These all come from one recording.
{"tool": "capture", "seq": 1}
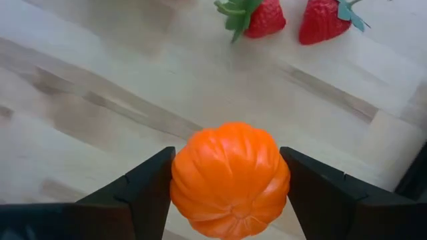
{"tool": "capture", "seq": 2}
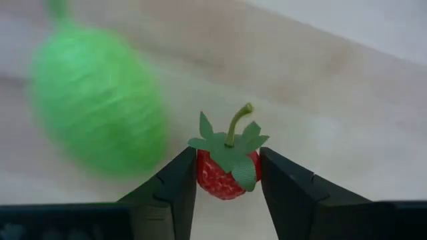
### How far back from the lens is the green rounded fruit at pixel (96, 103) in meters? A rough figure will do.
0.08 m

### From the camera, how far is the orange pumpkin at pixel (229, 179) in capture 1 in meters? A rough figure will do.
0.08 m

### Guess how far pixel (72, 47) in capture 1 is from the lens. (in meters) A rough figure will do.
0.18 m

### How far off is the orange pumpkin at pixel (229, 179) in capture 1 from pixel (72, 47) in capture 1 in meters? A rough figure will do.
0.17 m

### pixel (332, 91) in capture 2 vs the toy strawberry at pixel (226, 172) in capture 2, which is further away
Pixel (332, 91) in capture 2

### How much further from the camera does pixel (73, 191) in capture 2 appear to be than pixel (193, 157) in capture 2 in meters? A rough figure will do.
0.04 m

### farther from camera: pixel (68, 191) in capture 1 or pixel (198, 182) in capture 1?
Pixel (68, 191) in capture 1

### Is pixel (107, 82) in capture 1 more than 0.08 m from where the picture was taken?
Yes

